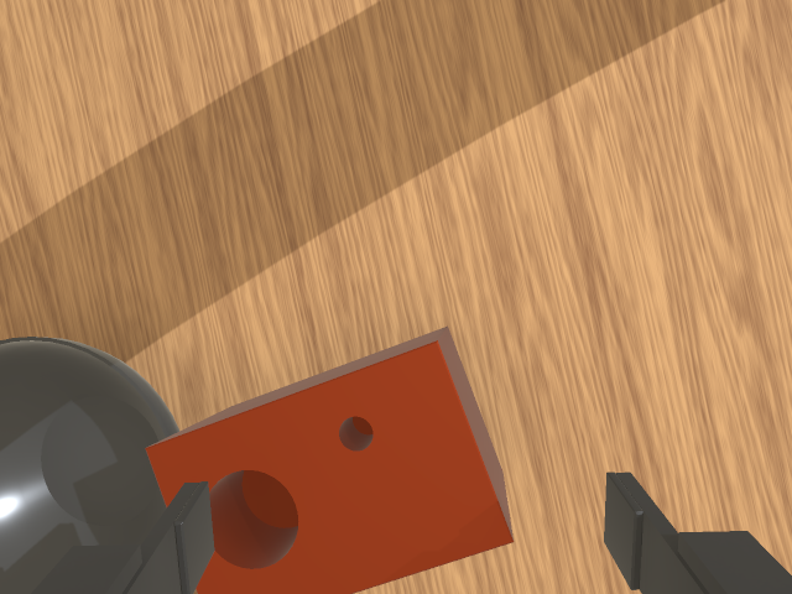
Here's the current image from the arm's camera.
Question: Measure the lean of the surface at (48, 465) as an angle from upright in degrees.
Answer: 90 deg.

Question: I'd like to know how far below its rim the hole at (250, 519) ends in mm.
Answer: 34 millimetres.

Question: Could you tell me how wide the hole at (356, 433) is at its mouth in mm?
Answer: 11 millimetres.

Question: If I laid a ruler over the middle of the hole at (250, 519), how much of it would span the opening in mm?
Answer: 32 millimetres.

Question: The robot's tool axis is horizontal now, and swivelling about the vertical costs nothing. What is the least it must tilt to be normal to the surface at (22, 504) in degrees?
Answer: 47 deg.

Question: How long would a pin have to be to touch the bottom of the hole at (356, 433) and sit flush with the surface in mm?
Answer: 22 millimetres.

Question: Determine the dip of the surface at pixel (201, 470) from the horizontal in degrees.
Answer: 0 deg.

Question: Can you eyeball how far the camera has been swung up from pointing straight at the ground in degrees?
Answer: 7 deg.

